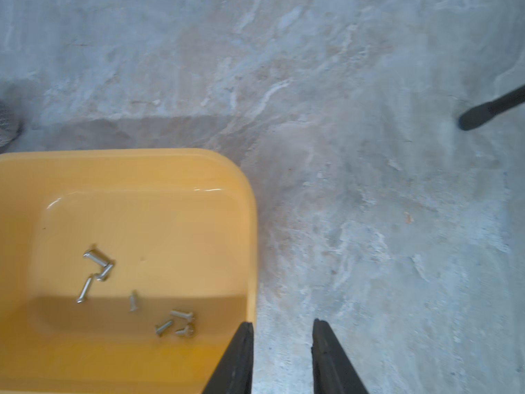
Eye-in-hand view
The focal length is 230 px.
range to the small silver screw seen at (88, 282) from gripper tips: 23.8 centimeters
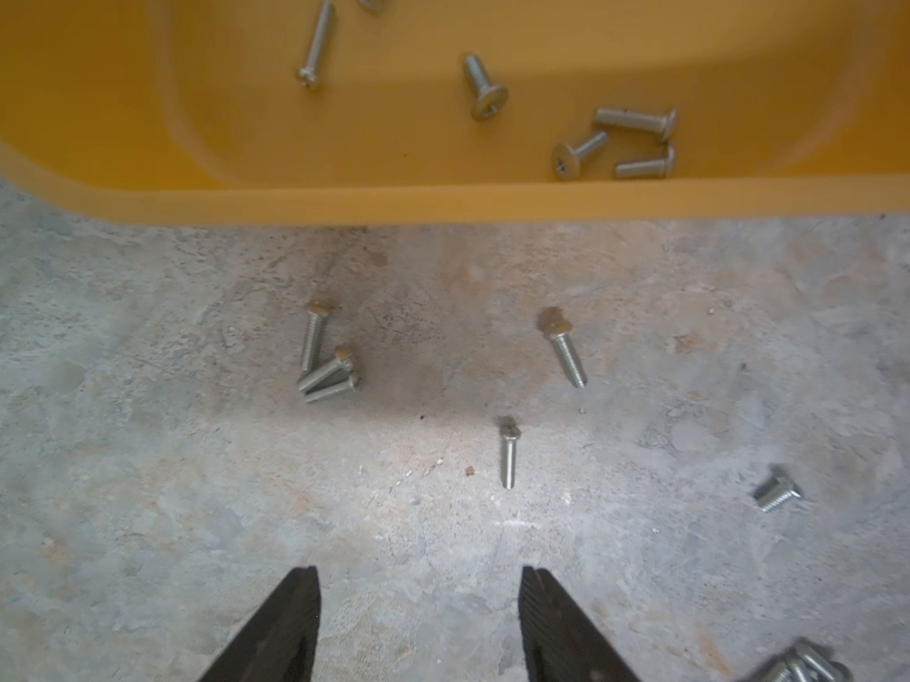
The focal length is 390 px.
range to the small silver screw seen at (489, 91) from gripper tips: 12.5 centimeters
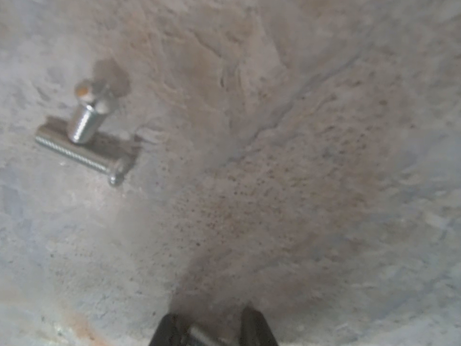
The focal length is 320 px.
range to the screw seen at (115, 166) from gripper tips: 5.5 centimeters
